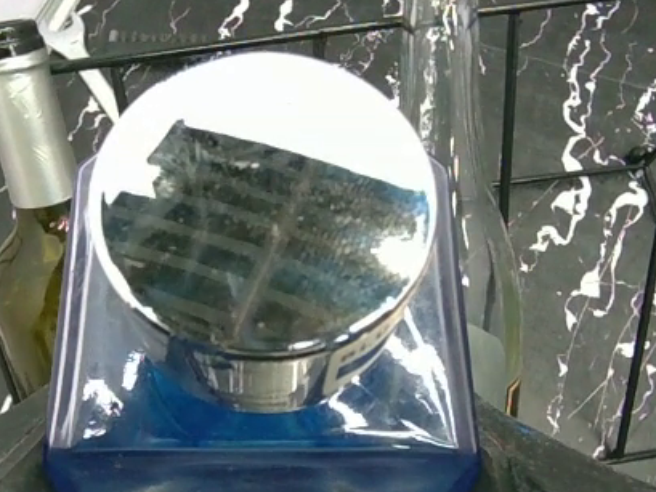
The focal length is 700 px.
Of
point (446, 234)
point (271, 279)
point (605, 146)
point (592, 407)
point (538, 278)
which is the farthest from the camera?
point (605, 146)

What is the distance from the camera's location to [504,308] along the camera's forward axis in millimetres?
326

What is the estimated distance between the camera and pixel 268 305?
0.078 meters

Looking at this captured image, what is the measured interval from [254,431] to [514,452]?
3.5cm

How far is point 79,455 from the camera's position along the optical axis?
0.296 feet

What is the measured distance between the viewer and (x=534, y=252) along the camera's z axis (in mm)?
484

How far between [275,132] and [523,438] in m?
0.056

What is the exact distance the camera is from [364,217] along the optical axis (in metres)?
0.083

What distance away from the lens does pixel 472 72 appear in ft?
0.941

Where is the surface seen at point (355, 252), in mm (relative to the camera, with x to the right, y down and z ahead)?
(3, 1, 81)

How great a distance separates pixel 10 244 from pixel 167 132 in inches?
8.91

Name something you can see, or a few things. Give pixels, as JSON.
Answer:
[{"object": "round mirror-chrome cap", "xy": [265, 246]}, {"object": "black thin-wire rack", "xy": [568, 2]}]

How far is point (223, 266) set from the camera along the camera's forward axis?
79 mm

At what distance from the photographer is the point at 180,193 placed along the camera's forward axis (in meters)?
0.083

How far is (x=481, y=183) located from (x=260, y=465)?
234 mm

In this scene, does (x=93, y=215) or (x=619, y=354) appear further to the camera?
(x=619, y=354)

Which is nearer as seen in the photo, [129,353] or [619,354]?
[129,353]

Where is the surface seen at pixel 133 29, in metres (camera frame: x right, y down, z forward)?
(-0.147, -0.163, 0.524)
